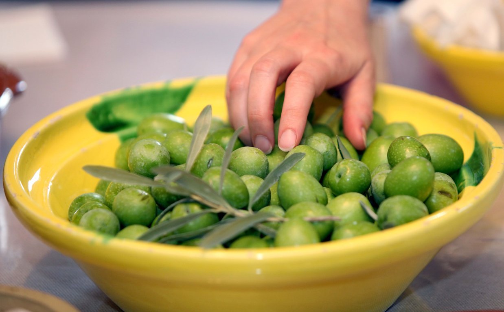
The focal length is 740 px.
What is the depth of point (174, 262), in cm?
38.6
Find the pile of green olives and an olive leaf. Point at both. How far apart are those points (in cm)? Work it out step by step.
Pile of green olives: at (294, 196), depth ≈ 45.9 cm
Olive leaf: at (198, 189), depth ≈ 44.0 cm
Gap in the image plane ≈ 5.9 cm
Depth gap = 45.9 - 44.0 = 1.9 cm
Total distance = sqrt(gap in the image plane^2 + depth gap^2) = sqrt(5.9^2 + 1.9^2) = 6.2 cm
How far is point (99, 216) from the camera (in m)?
0.457
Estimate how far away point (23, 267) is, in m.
0.562
